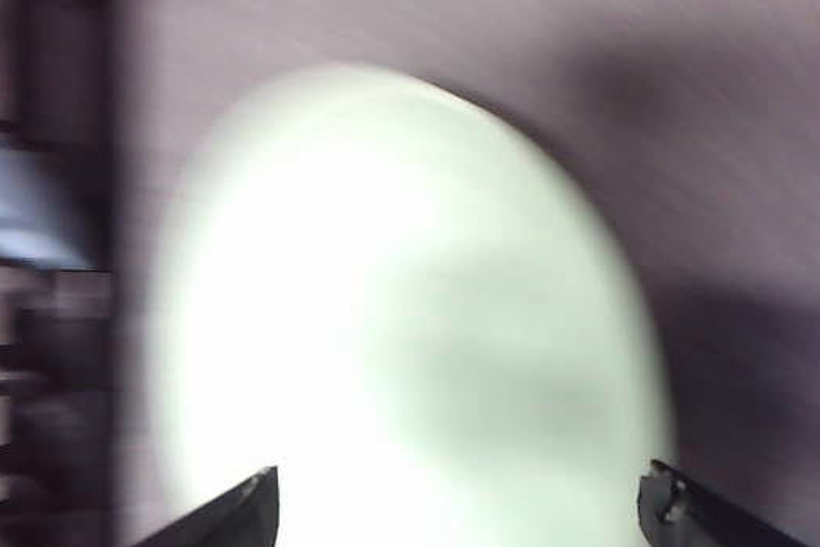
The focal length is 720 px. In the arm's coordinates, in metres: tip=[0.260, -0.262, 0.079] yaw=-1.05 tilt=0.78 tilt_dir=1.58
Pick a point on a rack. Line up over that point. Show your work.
Rack: at (26, 359)
Going straight down, the gripper lands at: (631, 447)
Error right in the image ≈ -0.330 m
Error up in the image ≈ 0.019 m
Image right, in the arm's axes = (cos(yaw), sin(yaw)) = (cos(-1.05), sin(-1.05)) = (0.498, -0.867)
Image up, in the arm's axes = (-sin(yaw), cos(yaw)) = (0.867, 0.498)
Move = error right × image right + error up × image up = -0.330 × (0.498, -0.867) + 0.019 × (0.867, 0.498) = (-0.148, 0.296) m
Target = tip + move = (0.260, -0.262) + (-0.148, 0.296) = (0.112, 0.034) m
Length of the move = √((-0.148)² + 0.296²) = 0.331 m
Already lined up (within 0.02 m)? 0.331 ≥ 0.02, so no
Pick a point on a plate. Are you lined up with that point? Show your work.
Plate: at (406, 391)
Going straight down, the gripper lands at: (631, 447)
Error right in the image ≈ -0.081 m
Error up in the image ≈ 0.011 m
Image right, in the arm's axes = (cos(yaw), sin(yaw)) = (cos(-1.05), sin(-1.05)) = (0.498, -0.867)
Image up, in the arm's axes = (-sin(yaw), cos(yaw)) = (0.867, 0.498)
Move = error right × image right + error up × image up = -0.081 × (0.498, -0.867) + 0.011 × (0.867, 0.498) = (-0.031, 0.076) m
Target = tip + move = (0.260, -0.262) + (-0.031, 0.076) = (0.229, -0.186) m
Length of the move = √((-0.031)² + 0.076²) = 0.082 m
Lined up (within 0.02 m)? 0.082 ≥ 0.02, so no
